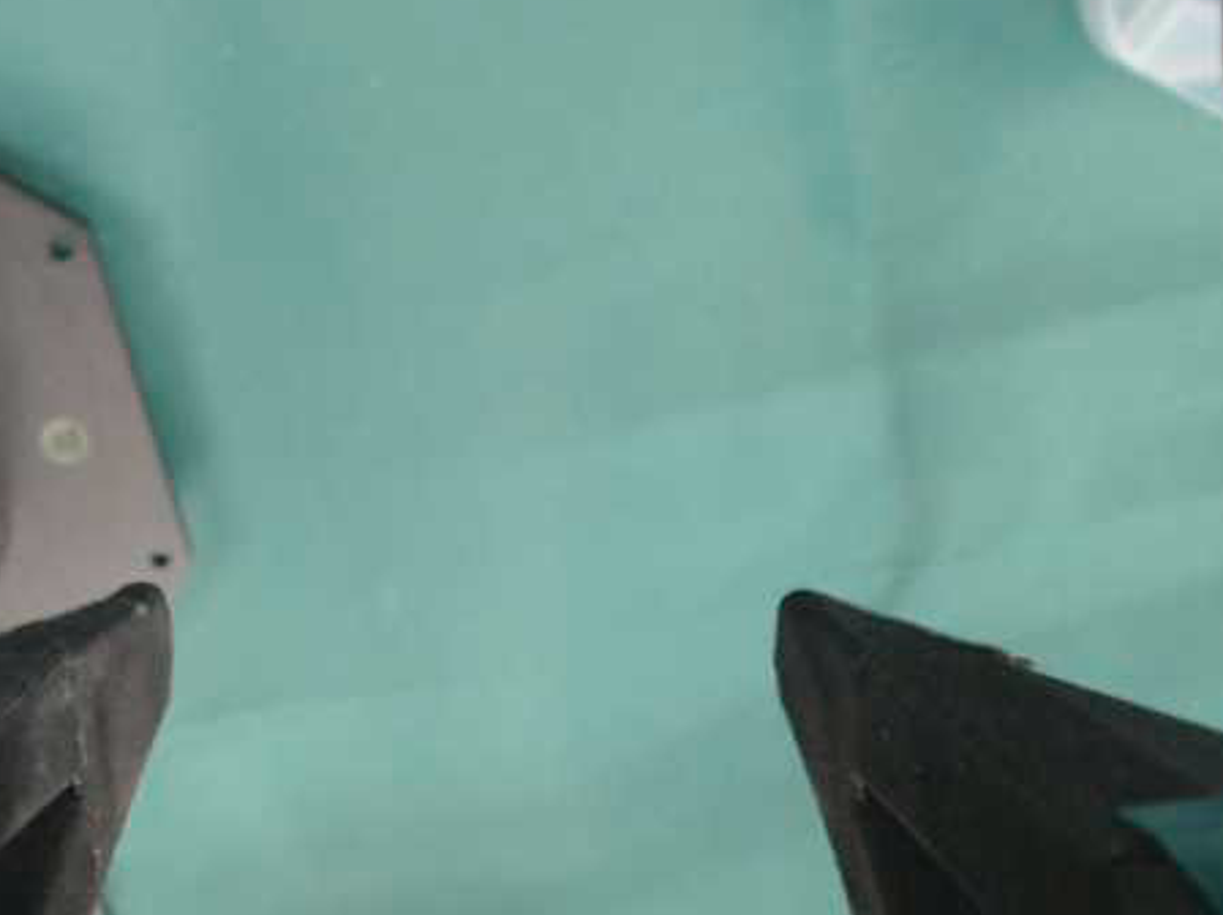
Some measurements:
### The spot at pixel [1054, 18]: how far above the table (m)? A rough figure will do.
~0.00 m

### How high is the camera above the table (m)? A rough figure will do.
~0.40 m

